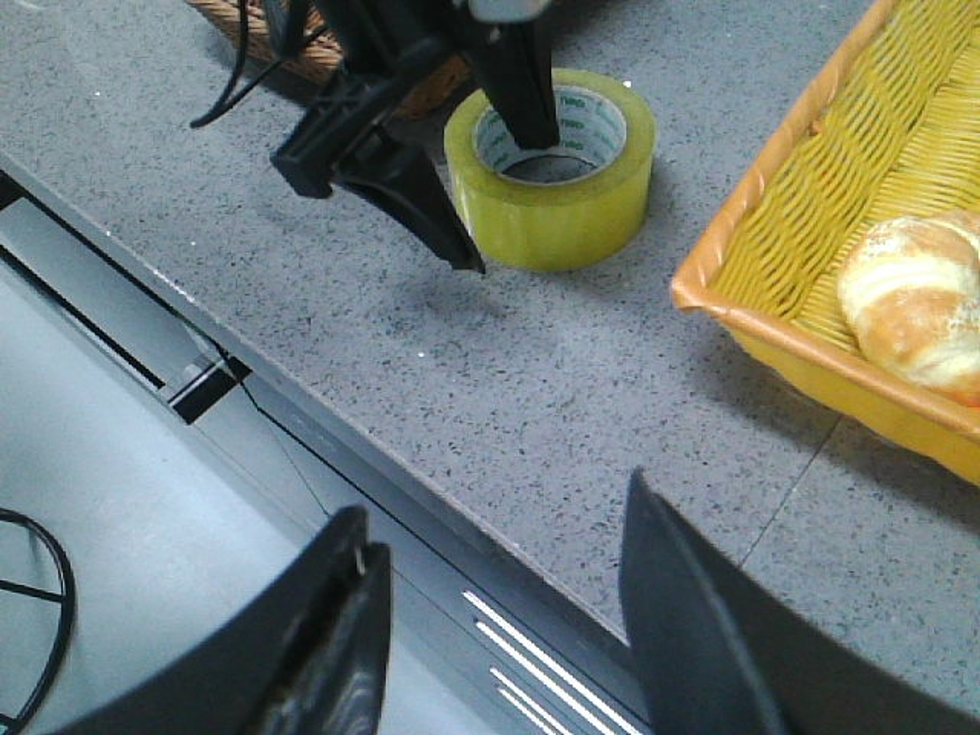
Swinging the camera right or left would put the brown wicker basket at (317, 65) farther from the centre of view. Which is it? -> right
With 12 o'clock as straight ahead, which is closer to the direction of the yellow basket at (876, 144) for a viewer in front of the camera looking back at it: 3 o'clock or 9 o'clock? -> 9 o'clock
